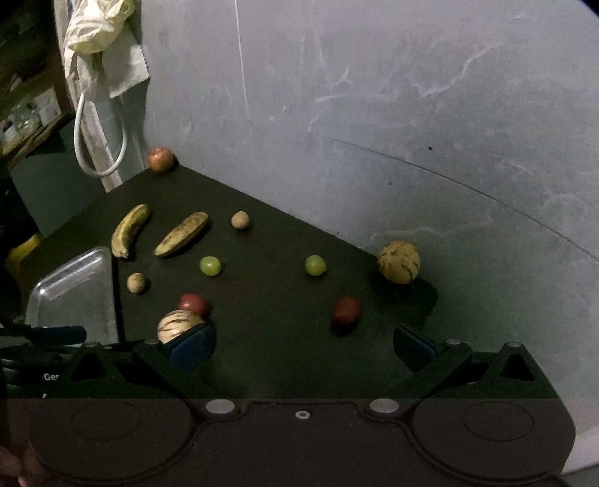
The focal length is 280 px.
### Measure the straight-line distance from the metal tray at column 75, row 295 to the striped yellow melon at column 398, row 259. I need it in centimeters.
About 48 centimeters

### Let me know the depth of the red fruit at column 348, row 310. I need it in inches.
About 11 inches

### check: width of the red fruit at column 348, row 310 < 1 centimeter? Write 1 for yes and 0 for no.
0

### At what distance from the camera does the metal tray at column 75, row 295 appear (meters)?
About 0.34 meters

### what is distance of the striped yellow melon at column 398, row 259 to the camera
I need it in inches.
About 12 inches

